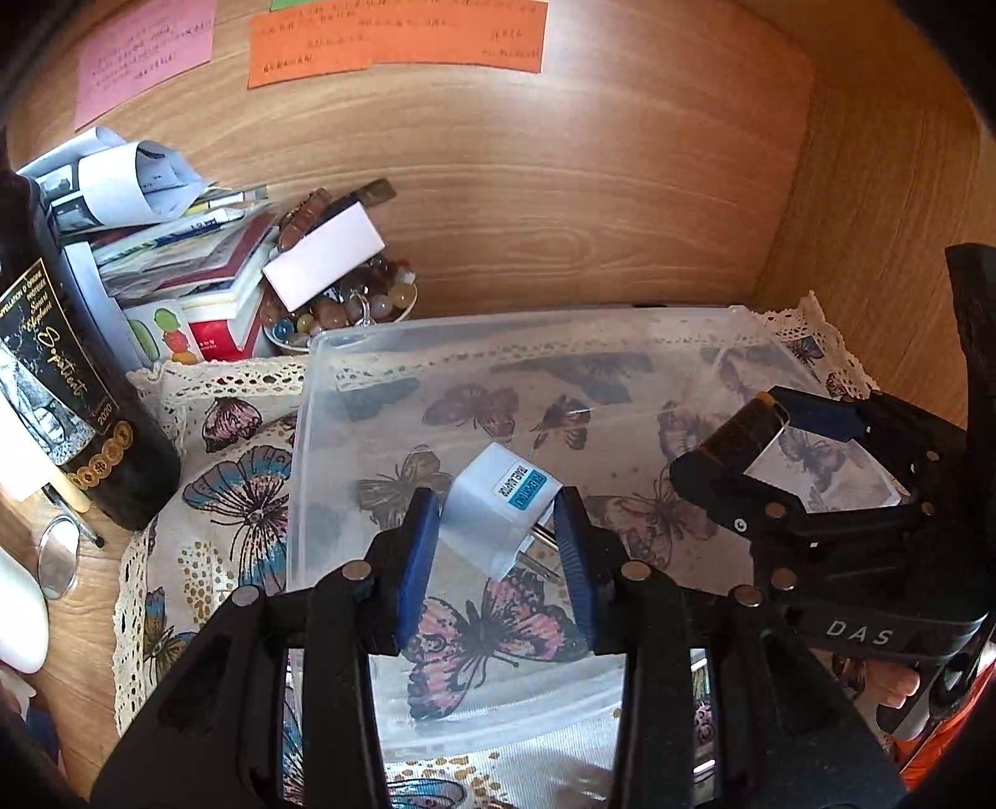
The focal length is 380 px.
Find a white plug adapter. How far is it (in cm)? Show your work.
Location: (498, 508)
Edge pixels: (452, 483), (530, 532)
Size in the image = √((530 − 452)² + (532 − 483)²) = 92 px
True size ≈ 2.7 cm
Distance = focal length × true size ÷ size in the image = 380 × 2.7 ÷ 92 = 11.2 cm
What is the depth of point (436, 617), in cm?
14.2
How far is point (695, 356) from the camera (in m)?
0.288
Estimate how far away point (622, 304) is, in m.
0.366
